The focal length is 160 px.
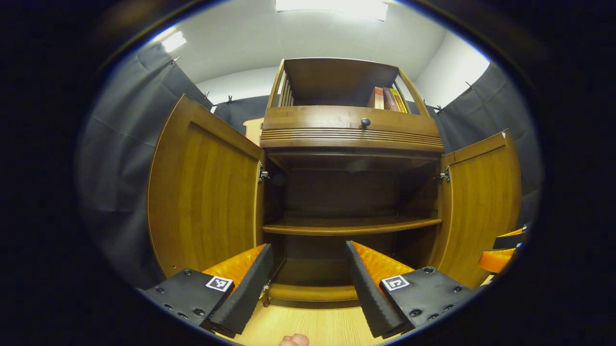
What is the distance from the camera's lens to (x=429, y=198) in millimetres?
409

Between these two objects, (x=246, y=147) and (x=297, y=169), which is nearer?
(x=246, y=147)

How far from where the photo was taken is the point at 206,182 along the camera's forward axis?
0.212m

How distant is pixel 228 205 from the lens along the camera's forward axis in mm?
266

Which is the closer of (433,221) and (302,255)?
(433,221)

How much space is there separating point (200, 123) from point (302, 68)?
73.6 cm

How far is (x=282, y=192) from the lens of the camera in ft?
2.108

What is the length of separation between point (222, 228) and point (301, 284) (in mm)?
439

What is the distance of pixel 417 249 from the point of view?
42.2 cm

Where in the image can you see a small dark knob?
(365, 122)

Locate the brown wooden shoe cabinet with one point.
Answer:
(351, 139)

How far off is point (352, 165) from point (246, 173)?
0.396 meters

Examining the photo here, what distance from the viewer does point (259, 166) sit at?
0.384 m

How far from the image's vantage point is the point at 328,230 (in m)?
0.369

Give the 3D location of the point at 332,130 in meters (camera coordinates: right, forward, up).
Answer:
(0.069, 0.396, 0.140)

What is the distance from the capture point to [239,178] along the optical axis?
0.308 metres

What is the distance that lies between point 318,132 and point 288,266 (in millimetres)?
662

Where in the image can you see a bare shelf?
[351, 225]

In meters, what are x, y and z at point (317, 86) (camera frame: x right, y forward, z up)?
(0.066, 0.774, 0.605)

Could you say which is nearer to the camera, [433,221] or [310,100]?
[433,221]
